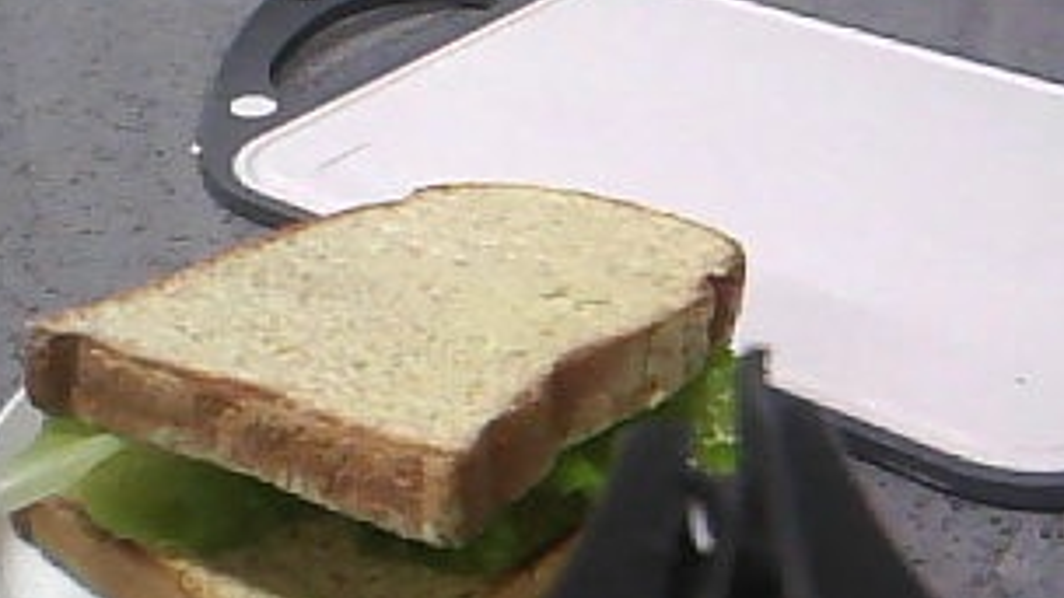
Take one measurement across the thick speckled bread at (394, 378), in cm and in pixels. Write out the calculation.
Actual size ≈ 13.3 cm
Edge pixels: (165, 444), (741, 280)
Size in the image = √((741 - 165)² + (444 - 280)²) = 599 px
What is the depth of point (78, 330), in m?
0.36
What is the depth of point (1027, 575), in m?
0.41
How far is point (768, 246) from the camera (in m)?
0.53
